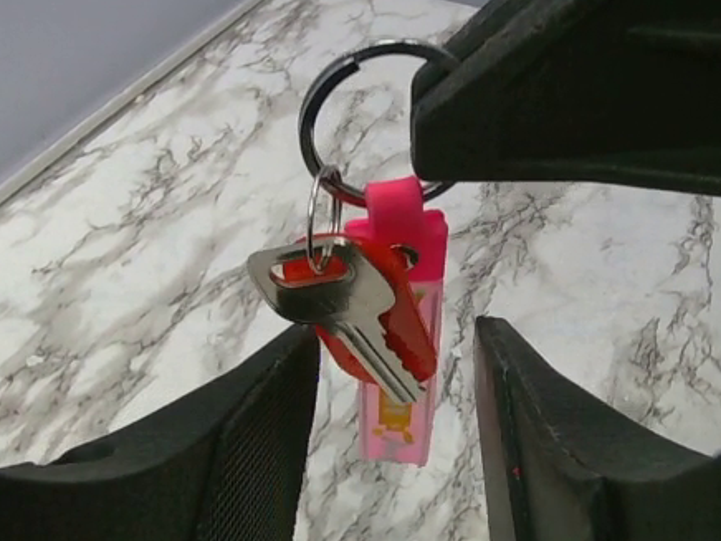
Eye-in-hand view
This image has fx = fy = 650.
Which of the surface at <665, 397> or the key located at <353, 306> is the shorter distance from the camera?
The key located at <353, 306>.
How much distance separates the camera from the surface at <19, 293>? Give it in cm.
About 49.9 cm.
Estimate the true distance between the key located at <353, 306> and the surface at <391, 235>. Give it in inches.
About 0.6 in.
